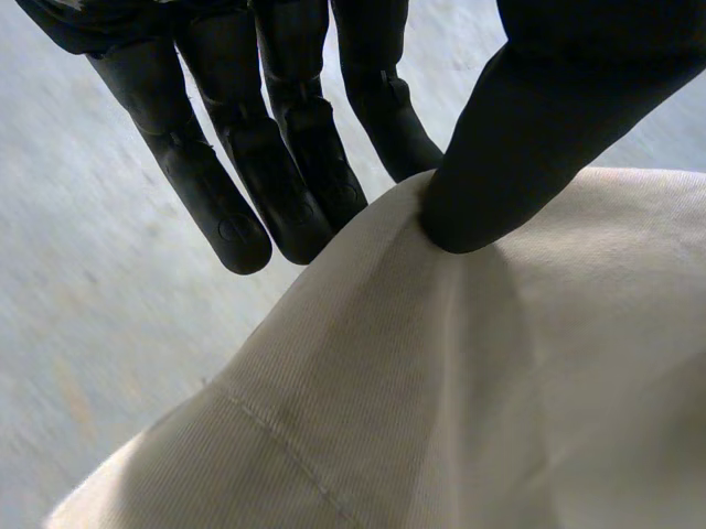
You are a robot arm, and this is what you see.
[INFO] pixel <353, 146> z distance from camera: 46 centimeters.
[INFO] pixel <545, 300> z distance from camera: 17 centimeters.
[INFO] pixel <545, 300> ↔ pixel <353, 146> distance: 34 centimeters.
